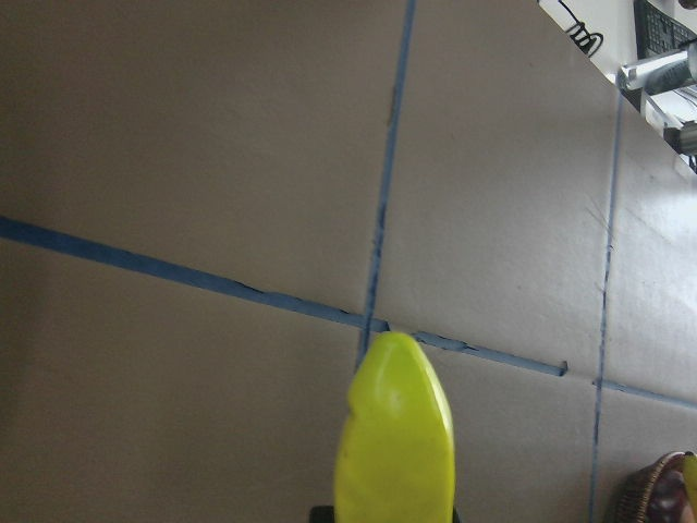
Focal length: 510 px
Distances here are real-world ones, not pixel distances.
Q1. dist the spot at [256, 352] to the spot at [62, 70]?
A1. 19.8 centimetres.

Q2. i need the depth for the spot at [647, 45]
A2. 100.5 centimetres.

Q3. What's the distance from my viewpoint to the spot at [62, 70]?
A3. 27.1 centimetres.

